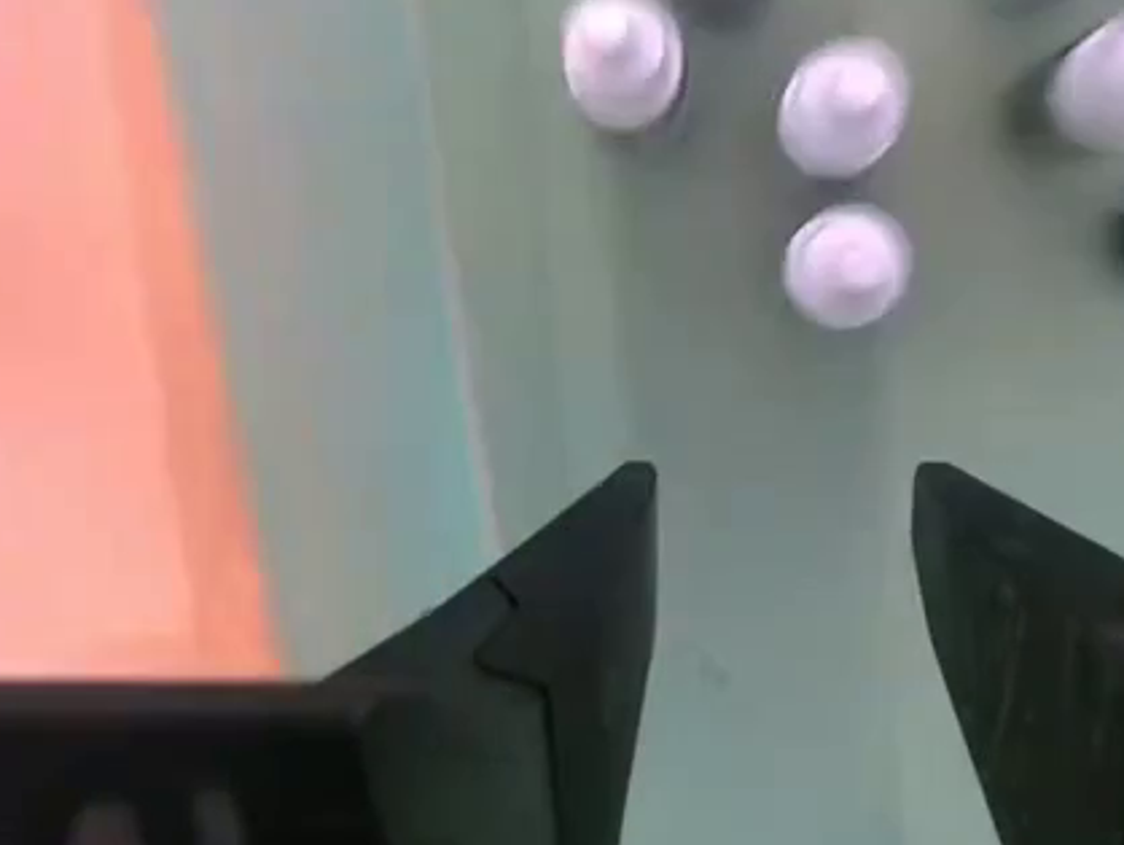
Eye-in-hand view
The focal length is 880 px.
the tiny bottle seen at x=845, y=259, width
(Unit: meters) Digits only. 0.019
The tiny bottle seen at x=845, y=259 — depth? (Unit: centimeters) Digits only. 12.4
